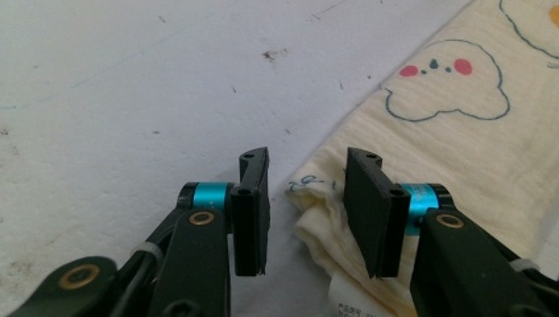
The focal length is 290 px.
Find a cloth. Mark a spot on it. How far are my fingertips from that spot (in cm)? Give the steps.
Where the fingertips would meet: at (304, 177), depth ≈ 11.4 cm
Cloth: at (456, 119), depth ≈ 13.2 cm
Ahead = object depth − fingertip depth = 13.2 − 11.4 = 1.8 cm
Right of the fingertips ≈ 7.3 cm
Down from the fingertips ≈ -2.6 cm
Straight-line distance = √(ahead² + right² + down²) = √(1.8² + 7.3² + (-2.6)²) = 8.0 cm
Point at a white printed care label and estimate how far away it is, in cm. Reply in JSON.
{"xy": [352, 303], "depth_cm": 8.3}
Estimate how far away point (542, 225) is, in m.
0.11
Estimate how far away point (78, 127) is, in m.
0.11
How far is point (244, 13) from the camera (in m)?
0.15
